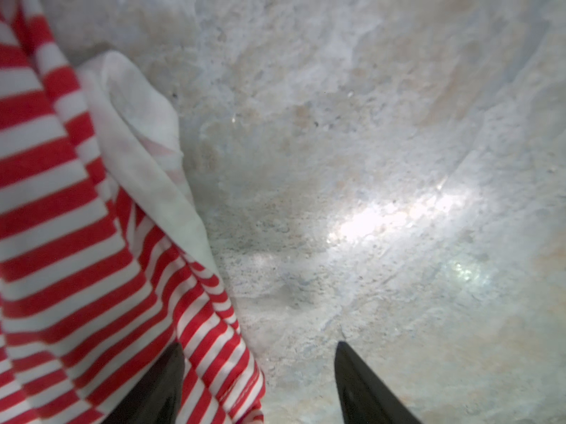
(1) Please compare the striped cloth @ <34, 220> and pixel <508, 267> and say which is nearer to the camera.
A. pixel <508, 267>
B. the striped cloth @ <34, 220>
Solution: B. the striped cloth @ <34, 220>
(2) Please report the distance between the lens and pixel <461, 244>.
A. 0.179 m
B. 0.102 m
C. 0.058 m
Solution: B. 0.102 m
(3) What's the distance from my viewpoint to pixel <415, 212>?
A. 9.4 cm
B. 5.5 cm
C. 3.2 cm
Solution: A. 9.4 cm
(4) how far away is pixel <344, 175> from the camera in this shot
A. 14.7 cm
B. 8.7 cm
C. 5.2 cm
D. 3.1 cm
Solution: B. 8.7 cm
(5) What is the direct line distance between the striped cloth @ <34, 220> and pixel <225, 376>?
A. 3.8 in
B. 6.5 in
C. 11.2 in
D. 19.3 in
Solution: A. 3.8 in
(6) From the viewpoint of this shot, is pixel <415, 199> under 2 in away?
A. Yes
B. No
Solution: B. No
